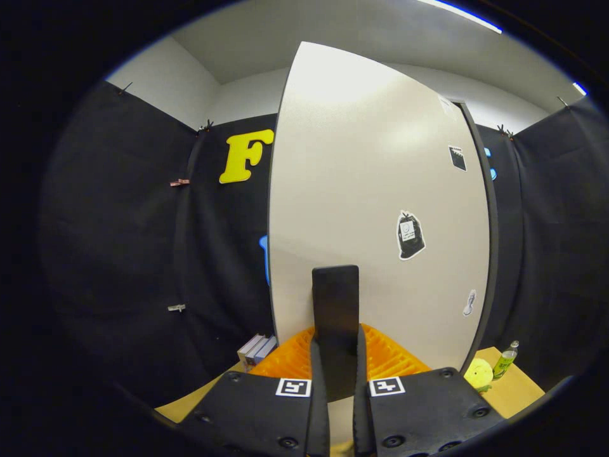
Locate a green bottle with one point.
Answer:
(506, 360)

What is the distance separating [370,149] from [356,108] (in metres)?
0.055

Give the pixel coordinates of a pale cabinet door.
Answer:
(374,191)

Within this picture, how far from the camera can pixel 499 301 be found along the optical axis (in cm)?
66.4

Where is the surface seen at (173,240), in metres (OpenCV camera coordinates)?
(-0.653, 0.059, 0.879)

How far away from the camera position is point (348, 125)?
164 mm

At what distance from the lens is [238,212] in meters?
0.899

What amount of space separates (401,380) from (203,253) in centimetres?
97.3

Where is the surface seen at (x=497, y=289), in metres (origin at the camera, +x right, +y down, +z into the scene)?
(0.982, 0.364, 0.681)

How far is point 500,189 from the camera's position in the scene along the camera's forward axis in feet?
2.310

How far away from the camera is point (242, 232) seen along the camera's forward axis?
0.889 m

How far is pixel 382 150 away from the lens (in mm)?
172

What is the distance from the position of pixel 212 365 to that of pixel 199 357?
0.264 feet

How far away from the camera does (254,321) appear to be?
0.828 metres

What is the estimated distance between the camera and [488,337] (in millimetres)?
656

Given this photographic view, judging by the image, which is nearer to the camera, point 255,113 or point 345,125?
point 345,125

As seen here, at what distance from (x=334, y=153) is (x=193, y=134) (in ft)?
3.960

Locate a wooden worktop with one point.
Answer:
[514, 386]

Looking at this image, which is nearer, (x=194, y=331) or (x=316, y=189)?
(x=316, y=189)

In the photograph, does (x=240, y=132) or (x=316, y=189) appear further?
(x=240, y=132)

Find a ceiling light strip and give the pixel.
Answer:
(457, 11)
